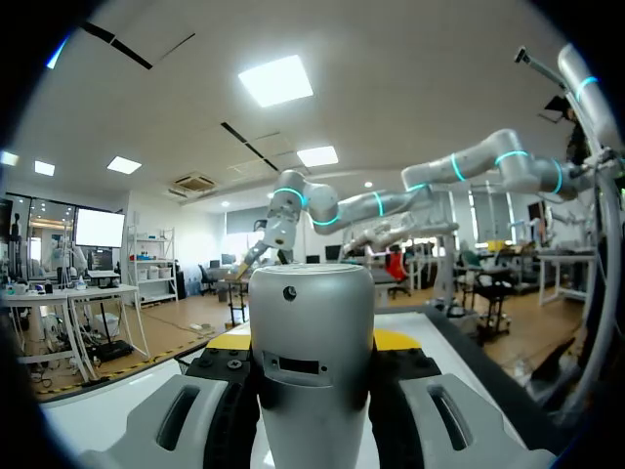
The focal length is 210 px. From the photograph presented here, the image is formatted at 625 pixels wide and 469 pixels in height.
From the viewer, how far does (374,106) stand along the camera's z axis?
2.013 metres

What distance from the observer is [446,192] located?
428.9 cm

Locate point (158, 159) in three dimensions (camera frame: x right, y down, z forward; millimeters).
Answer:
(-2583, -1334, 2446)

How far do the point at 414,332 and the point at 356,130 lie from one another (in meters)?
2.752

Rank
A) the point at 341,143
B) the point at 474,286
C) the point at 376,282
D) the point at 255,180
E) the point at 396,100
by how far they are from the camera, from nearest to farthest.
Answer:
the point at 376,282, the point at 396,100, the point at 474,286, the point at 341,143, the point at 255,180

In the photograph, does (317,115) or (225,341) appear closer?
(225,341)

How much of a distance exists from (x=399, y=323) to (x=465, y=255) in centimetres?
219.2

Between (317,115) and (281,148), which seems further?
(281,148)

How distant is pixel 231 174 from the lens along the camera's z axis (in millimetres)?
3645

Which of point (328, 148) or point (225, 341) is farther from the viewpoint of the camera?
point (328, 148)

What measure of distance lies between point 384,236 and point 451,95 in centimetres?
192.6

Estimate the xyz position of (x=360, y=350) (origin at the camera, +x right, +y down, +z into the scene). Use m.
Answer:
(0.017, 0.042, 0.070)

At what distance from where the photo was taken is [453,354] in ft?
1.020

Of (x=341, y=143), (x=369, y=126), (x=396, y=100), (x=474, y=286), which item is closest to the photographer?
(x=396, y=100)

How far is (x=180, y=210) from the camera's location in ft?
14.902

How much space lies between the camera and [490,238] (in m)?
3.537

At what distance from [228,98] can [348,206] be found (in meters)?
2.013

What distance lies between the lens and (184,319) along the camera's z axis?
2675 mm

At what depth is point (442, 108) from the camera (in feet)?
6.012

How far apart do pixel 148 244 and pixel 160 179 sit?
161.1cm

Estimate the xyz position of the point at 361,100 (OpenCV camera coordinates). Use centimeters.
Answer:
(50.3, -159.4, 190.1)

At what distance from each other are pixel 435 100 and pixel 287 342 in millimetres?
2737

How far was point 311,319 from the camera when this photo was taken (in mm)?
66
